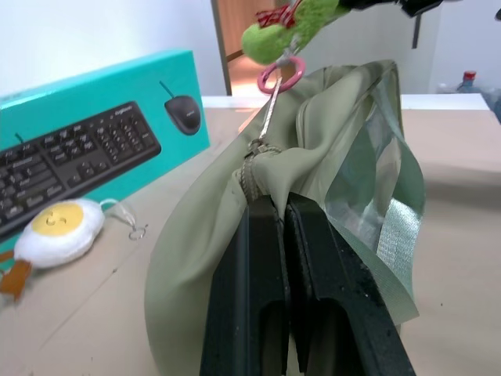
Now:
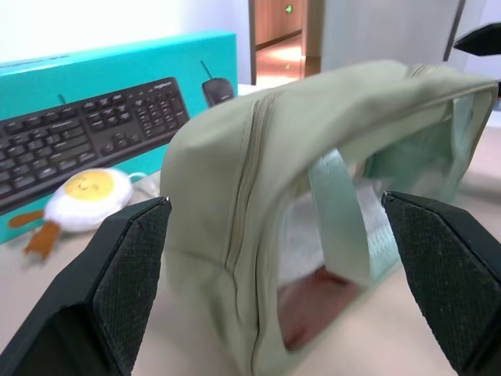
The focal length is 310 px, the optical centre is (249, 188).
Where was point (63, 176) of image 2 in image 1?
[31, 213]
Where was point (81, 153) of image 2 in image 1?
[47, 187]
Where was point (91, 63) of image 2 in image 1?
[46, 98]
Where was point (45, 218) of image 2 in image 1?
[15, 258]
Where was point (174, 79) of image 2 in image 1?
[134, 103]
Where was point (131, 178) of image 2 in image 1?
[102, 206]
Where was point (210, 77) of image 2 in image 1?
[171, 96]
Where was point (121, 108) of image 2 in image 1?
[83, 138]
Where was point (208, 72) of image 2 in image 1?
[169, 91]
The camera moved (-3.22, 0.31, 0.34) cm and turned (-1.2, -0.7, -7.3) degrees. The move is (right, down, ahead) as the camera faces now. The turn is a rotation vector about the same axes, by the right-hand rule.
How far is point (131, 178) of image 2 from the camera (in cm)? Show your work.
In image 1: (102, 206)
Lens distortion: small
Without the rotation = (102, 206) rotated by (1.2, 0.7, 7.3) degrees = (106, 181)
Parallax in x = 106 − 131 = -25 px
Pixels from centre = 106 − 249 = -143 px
Depth = (focal length × move right − pixels from centre × move ahead) / parallax = (310 × (-3.22) − (-143) × 0.34) / (-25) = (-998.2 − (-48.62)) / (-25) = -949.58 / (-25) = 38.0 cm
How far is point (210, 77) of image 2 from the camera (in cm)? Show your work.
In image 1: (171, 96)
Lens distortion: small
Without the rotation = (171, 96) rotated by (1.2, 0.7, 7.3) degrees = (187, 80)
Parallax in x = 187 − 210 = -23 px
Pixels from centre = 187 − 249 = -62 px
Depth = (focal length × move right − pixels from centre × move ahead) / parallax = (310 × (-3.22) − (-62) × 0.34) / (-23) = (-998.2 − (-21.08)) / (-23) = -977.12 / (-23) = 42.5 cm
